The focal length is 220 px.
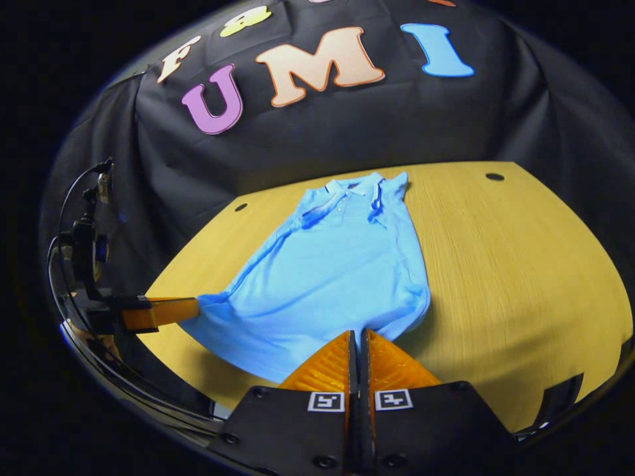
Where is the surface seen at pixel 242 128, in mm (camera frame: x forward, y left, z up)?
(612, 282, 427)

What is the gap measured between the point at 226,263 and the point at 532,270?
23.58 inches

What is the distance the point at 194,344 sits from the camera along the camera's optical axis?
28.9 cm

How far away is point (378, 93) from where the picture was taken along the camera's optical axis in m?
0.456

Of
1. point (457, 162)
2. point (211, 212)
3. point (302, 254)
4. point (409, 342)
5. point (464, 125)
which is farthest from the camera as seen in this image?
point (211, 212)

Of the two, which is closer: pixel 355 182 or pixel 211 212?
pixel 355 182

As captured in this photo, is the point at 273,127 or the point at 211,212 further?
the point at 211,212

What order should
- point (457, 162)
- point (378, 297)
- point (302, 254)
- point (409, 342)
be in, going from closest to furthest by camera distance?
point (409, 342) < point (378, 297) < point (302, 254) < point (457, 162)

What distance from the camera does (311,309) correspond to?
0.284m

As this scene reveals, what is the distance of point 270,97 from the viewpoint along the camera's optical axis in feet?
1.729

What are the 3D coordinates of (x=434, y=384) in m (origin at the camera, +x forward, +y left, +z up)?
(0.063, -0.050, -0.078)

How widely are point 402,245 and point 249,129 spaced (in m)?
0.654

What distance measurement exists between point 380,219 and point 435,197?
0.152 m

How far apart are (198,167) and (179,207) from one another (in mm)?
241

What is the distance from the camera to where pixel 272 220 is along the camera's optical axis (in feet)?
1.879

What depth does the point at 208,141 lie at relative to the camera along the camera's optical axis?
625 millimetres

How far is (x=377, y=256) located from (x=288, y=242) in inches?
8.06

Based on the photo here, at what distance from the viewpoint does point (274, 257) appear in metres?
0.425

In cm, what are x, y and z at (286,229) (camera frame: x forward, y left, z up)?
(48.0, 7.2, 2.1)

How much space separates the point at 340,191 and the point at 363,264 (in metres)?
0.303

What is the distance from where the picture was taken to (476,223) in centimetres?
29.5

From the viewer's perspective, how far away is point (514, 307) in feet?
0.502

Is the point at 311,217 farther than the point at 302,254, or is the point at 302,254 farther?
the point at 311,217
